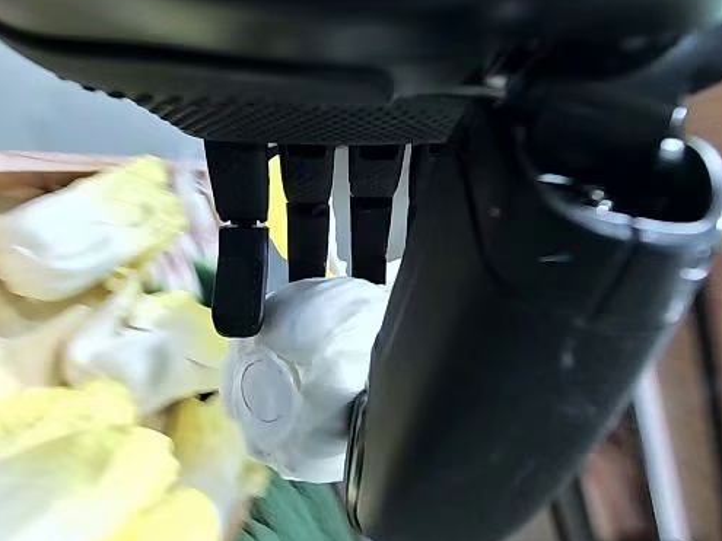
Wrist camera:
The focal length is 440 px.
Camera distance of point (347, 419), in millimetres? 134mm
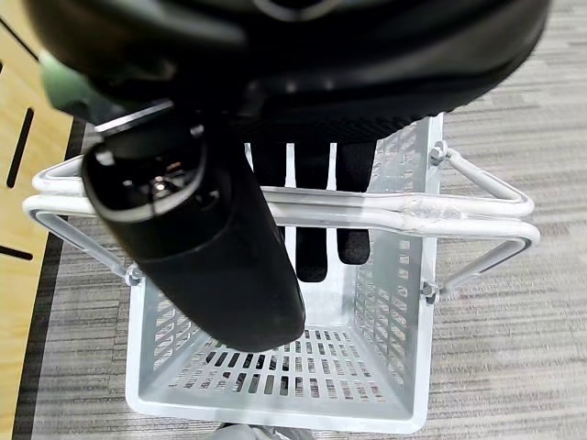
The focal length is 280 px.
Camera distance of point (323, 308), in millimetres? 488mm
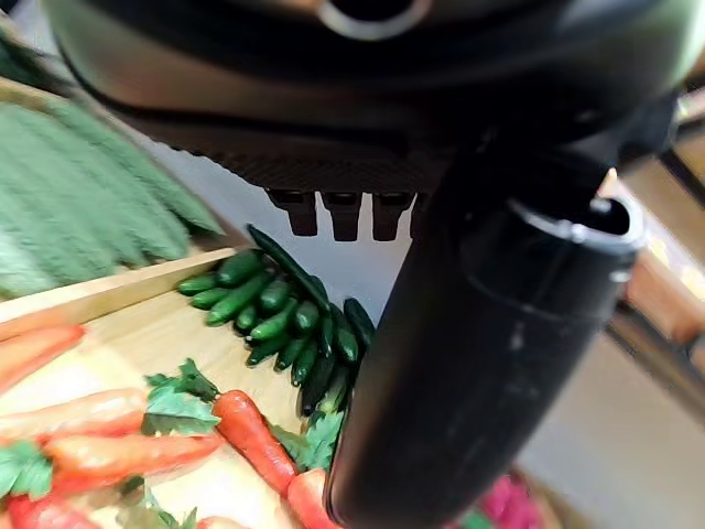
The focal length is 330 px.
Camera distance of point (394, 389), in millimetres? 65mm
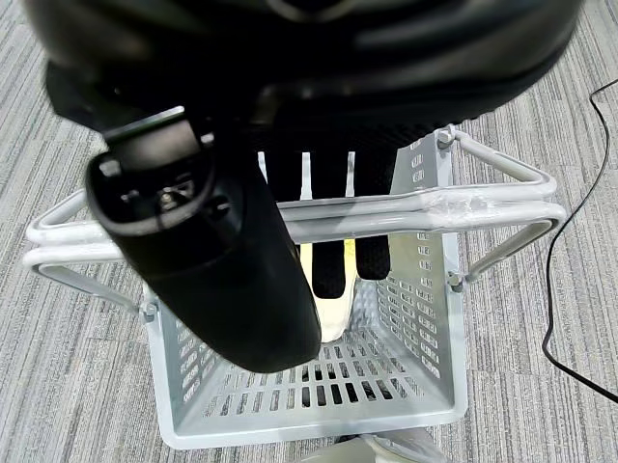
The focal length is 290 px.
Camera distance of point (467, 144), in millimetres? 241mm
